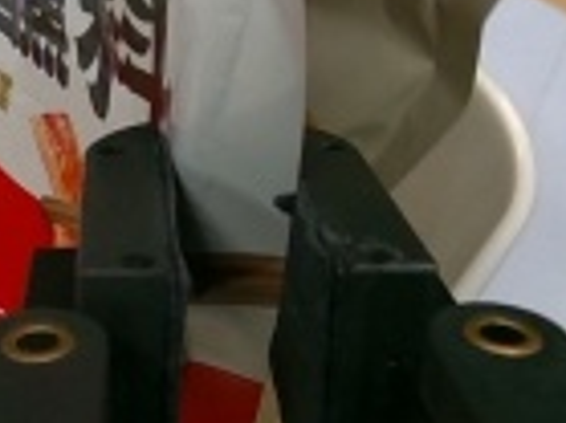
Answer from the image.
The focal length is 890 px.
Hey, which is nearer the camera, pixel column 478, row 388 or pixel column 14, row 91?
Pixel column 478, row 388

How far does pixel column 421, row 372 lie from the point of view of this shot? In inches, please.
3.0in

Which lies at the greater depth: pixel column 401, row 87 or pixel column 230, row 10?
Pixel column 401, row 87

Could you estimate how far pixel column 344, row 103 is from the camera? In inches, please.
4.2in

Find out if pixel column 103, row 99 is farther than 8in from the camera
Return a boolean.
False

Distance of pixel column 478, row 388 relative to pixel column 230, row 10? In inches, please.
1.5in

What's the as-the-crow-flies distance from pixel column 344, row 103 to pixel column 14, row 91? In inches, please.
1.8in

